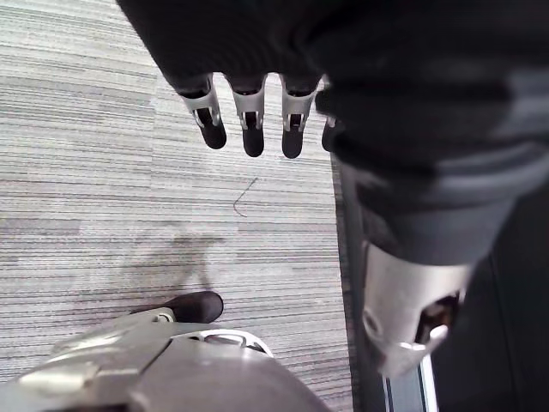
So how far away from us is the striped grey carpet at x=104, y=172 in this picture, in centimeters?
54.7 centimeters
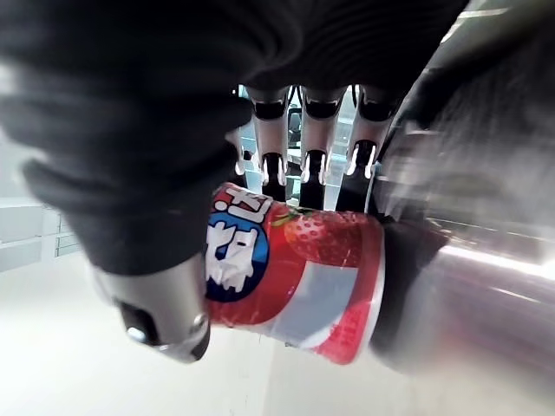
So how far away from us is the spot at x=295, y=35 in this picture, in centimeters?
6.0 centimeters
